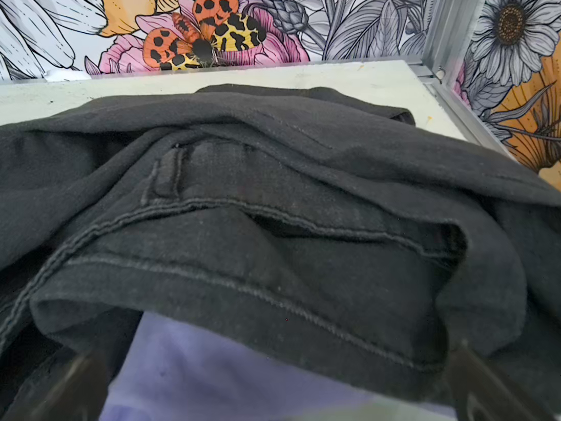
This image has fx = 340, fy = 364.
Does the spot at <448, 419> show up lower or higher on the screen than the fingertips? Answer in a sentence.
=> In the photo, the spot at <448, 419> appears lower than the fingertips.
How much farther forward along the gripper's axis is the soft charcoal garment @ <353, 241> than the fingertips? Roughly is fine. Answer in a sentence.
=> Only counting the approach direction, the soft charcoal garment @ <353, 241> is forward of the fingertip plane by 2 in.
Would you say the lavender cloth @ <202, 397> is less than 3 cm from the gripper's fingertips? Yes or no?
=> no
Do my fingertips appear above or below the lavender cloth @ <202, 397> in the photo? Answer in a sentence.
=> In the photo, the fingertips are above the lavender cloth @ <202, 397>.
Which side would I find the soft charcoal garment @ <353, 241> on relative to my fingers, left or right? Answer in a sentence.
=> From the hand's current position, the soft charcoal garment @ <353, 241> is to the right.
